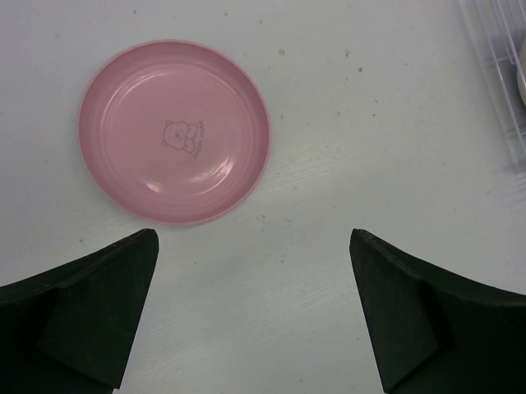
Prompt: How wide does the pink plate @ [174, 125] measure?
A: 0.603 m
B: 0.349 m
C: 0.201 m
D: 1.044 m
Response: C

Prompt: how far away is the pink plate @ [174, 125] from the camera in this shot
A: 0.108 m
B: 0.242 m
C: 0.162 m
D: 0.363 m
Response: D

